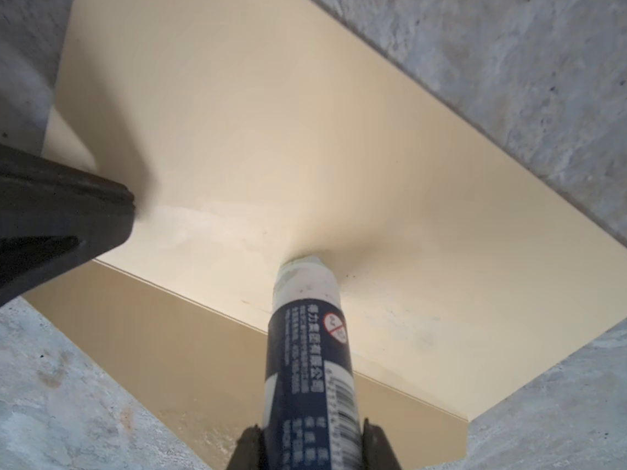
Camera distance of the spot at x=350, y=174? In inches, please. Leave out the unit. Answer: 4.8
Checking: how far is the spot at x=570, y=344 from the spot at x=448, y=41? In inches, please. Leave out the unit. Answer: 5.5
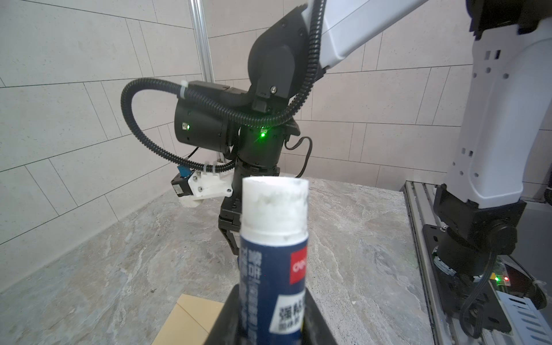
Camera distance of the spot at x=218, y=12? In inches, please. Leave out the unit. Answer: 25.7
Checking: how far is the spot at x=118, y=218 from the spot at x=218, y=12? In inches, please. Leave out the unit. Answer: 27.6
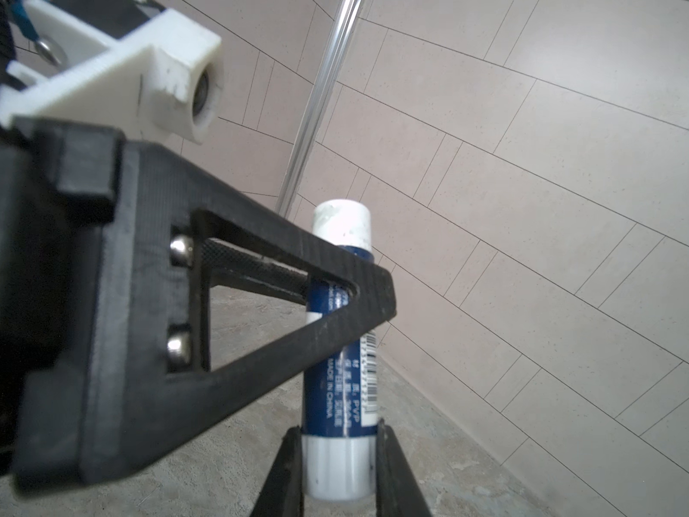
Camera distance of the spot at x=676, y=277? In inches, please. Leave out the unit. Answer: 17.3
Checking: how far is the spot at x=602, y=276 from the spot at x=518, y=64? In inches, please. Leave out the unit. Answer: 14.4
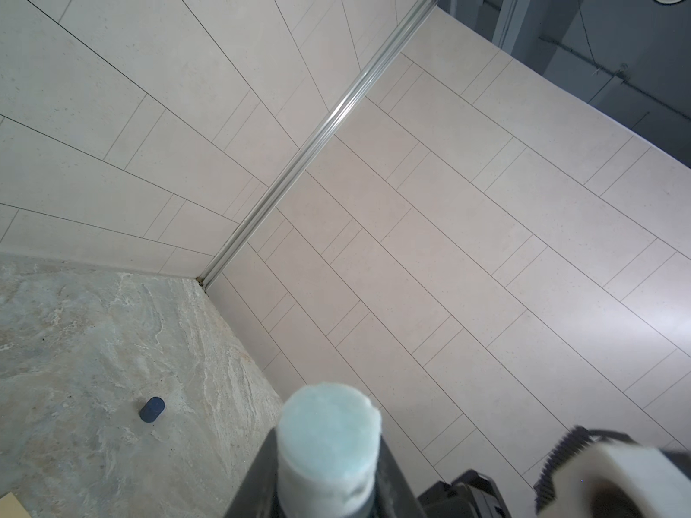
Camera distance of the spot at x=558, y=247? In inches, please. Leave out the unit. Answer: 26.7
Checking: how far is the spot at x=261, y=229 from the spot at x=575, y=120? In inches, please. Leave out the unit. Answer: 31.3
